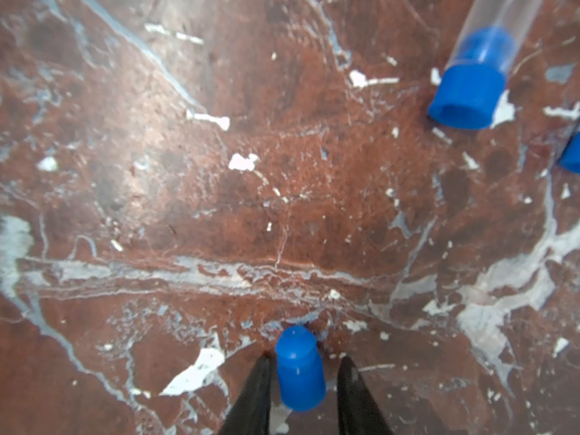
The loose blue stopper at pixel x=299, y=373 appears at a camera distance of 3.4 inches.
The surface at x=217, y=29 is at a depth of 2.8 inches.
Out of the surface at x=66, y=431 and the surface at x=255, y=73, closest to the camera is the surface at x=255, y=73.
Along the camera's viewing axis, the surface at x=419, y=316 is 3.7 inches out.
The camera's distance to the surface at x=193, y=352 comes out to 3.7 inches.
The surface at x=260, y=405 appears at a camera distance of 2.9 inches.
